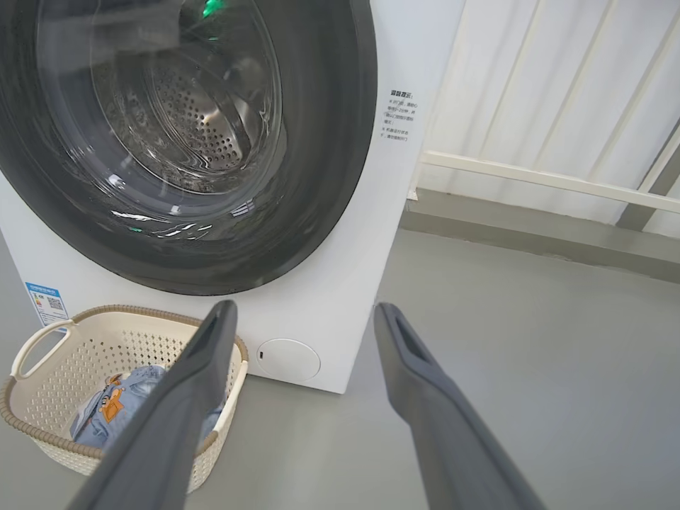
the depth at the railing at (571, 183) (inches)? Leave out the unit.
48.0
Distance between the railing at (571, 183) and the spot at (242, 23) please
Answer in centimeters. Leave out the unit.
122.8
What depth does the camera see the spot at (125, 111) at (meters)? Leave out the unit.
0.413
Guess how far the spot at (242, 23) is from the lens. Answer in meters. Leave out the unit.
0.326
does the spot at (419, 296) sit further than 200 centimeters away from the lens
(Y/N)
N
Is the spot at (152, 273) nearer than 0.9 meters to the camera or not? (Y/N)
Y
